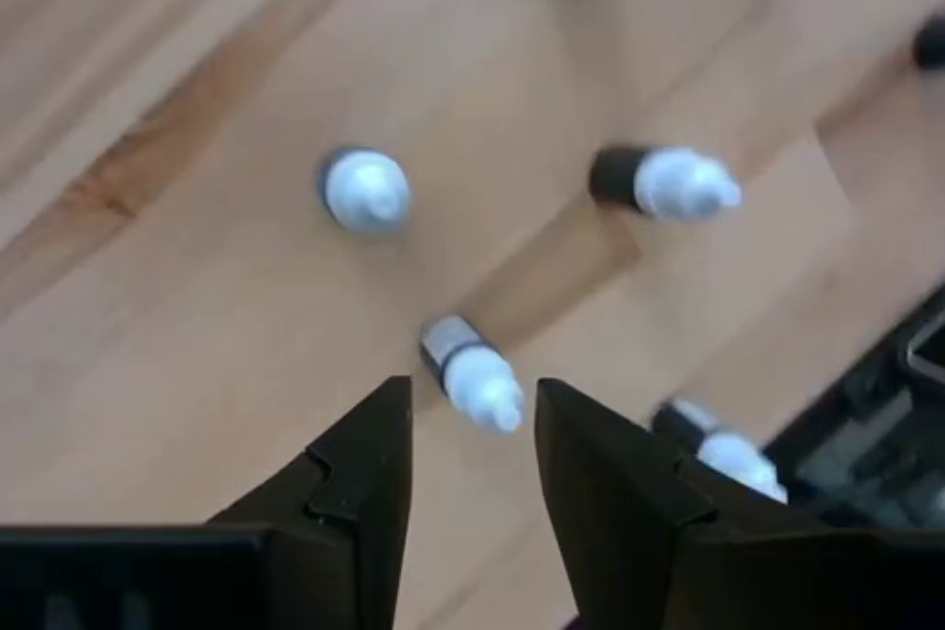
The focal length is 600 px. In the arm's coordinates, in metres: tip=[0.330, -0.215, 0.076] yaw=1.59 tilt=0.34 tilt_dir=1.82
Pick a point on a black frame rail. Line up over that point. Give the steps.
Black frame rail: pixel (938, 374)
Going straight down, the gripper lands at: (383, 304)
Gap right in the picture ~ 0.187 m
Gap up in the picture ~ -0.031 m
Picture right, in the arm's axes = (cos(yaw), sin(yaw)) = (cos(1.59), sin(1.59)) = (-0.019, 1.000)
Picture up, in the arm's axes = (-sin(yaw), cos(yaw)) = (-1.000, -0.019)
Move = gap right * picture right + gap up * picture up = 0.187 * (-0.019, 1.000) + (-0.031) * (-1.000, -0.019) = (0.027, 0.188) m
Target = tip + move = (0.330, -0.215) + (0.027, 0.188) = (0.357, -0.027) m
Length of the move = sqrt(0.027**2 + 0.188**2) = 0.190 m
Already lined up (within 0.02 m)? 0.190 >= 0.02, so no
